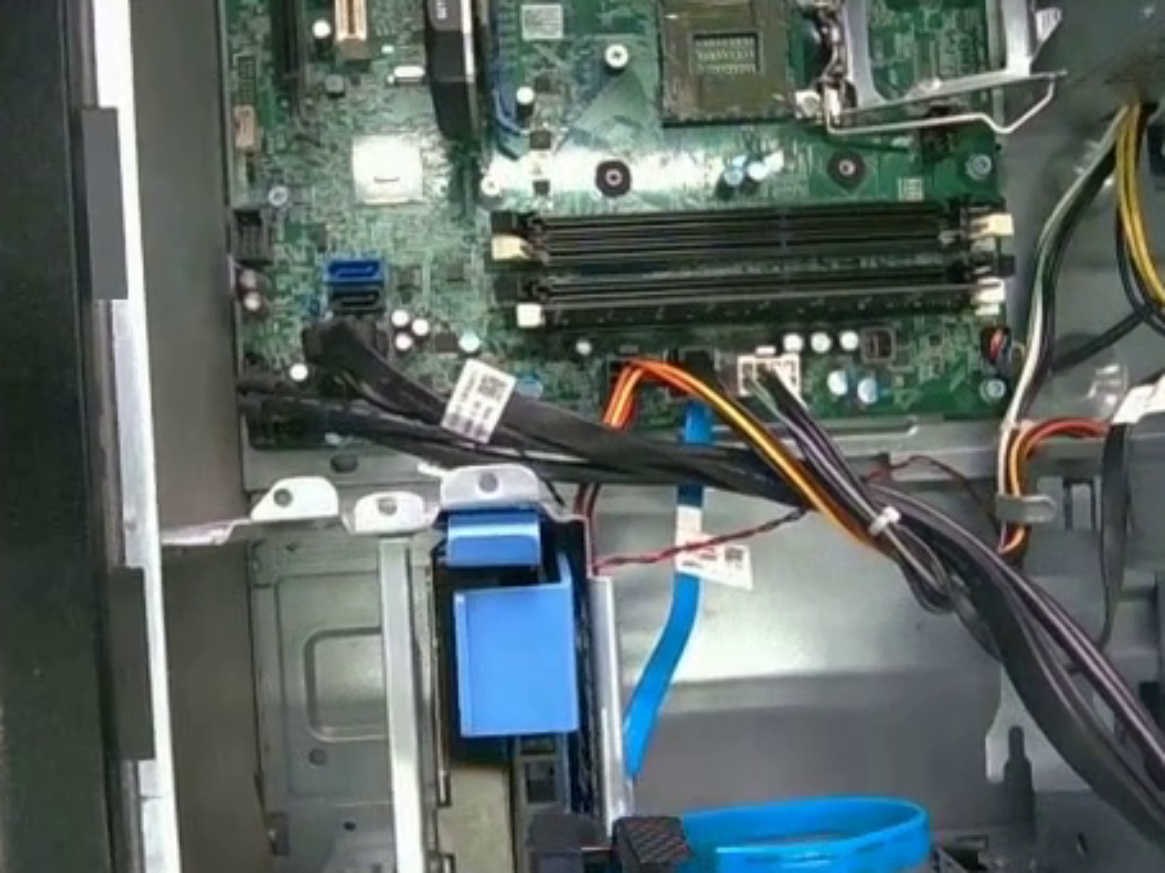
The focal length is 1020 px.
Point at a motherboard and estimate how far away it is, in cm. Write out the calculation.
Pixel: (531, 144)
Opposite edges: (229, 134), (992, 134)
Size in pixels = 992 - 229 = 763 px
True size: about 24.2 cm
Depth = focal length * true size / size in pixels = 1020 * 24.2 / 763 = 32.4 cm
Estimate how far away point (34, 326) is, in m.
0.160
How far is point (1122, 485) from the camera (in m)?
0.257
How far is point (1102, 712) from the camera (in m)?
0.237
